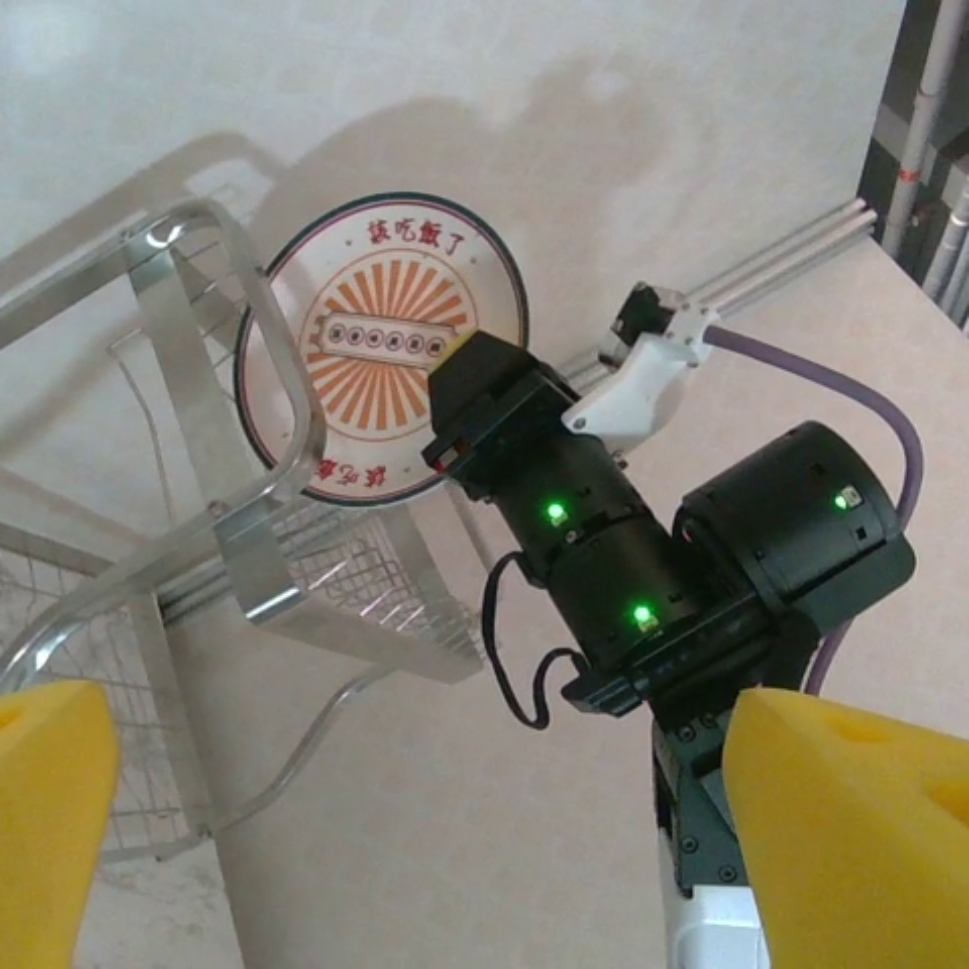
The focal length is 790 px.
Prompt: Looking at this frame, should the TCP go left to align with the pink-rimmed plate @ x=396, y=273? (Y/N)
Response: Y

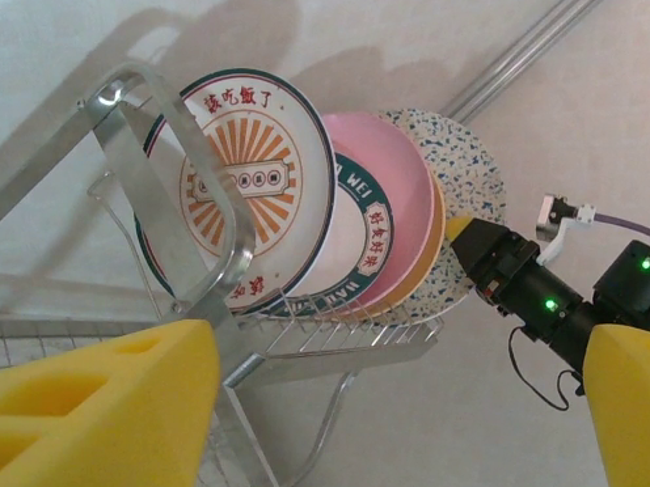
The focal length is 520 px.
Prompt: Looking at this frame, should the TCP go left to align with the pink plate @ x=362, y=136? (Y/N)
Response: Y

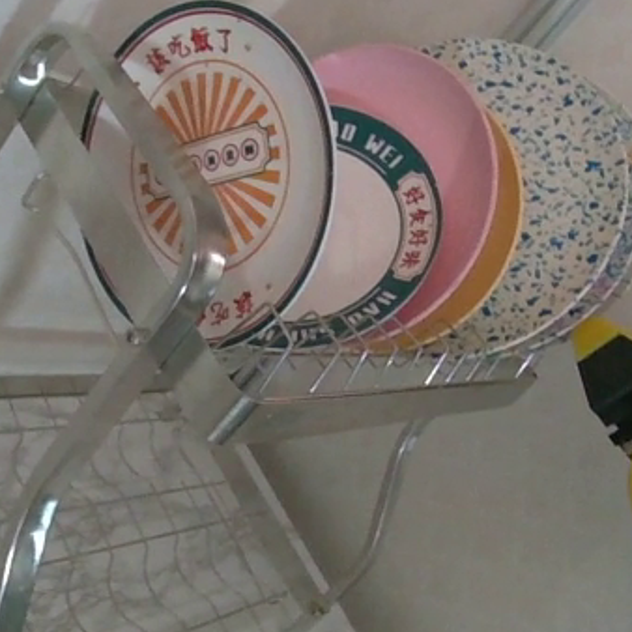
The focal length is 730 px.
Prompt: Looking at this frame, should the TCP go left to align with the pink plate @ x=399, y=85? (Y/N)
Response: N

